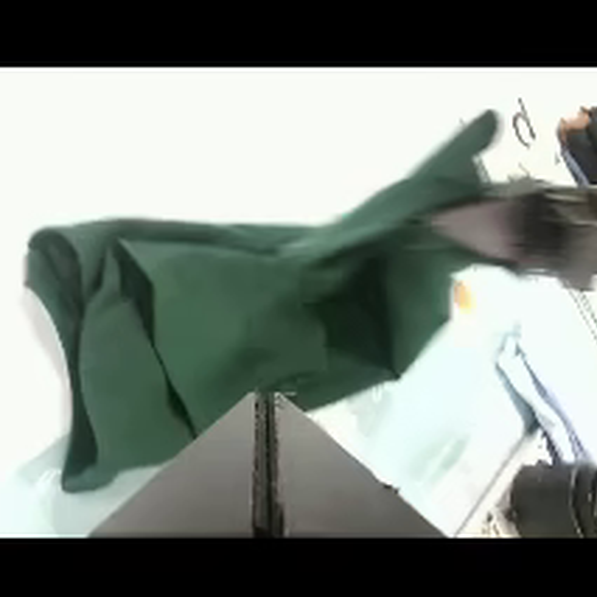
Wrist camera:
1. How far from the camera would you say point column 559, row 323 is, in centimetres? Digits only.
89.5
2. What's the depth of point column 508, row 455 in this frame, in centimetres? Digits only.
78.4
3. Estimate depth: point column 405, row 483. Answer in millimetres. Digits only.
657
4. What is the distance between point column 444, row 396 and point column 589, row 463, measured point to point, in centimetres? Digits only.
16.3
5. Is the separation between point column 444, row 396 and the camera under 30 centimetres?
no
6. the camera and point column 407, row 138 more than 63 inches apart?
no
